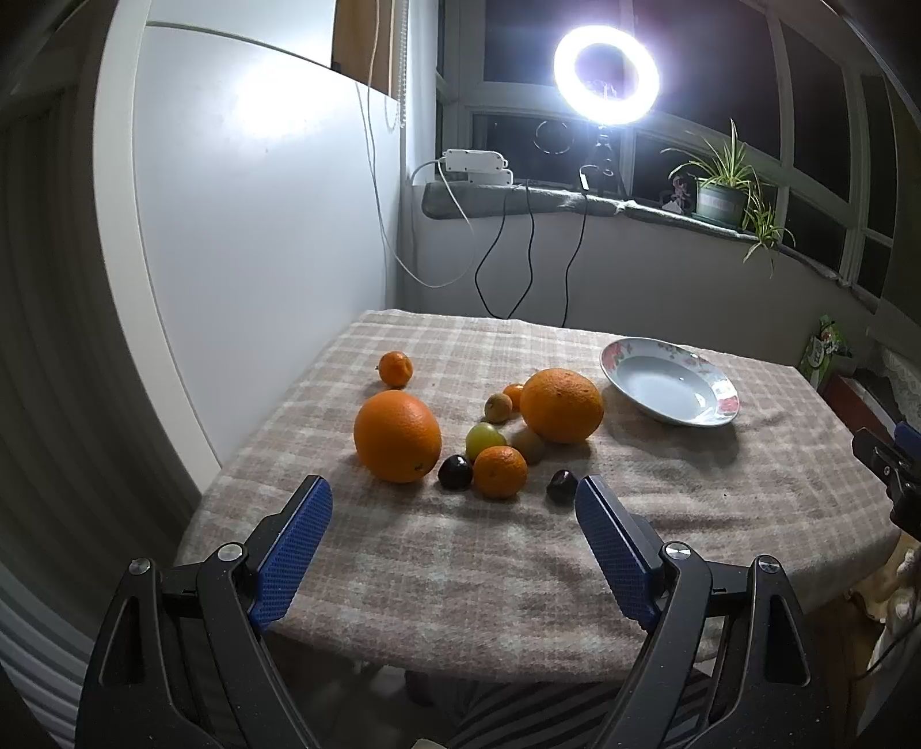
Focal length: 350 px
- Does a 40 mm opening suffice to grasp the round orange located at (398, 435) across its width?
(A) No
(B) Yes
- (A)
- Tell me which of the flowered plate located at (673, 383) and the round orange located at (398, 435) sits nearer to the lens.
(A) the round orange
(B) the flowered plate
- (A)
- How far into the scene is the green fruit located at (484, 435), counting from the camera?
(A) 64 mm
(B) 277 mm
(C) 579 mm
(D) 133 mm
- (B)
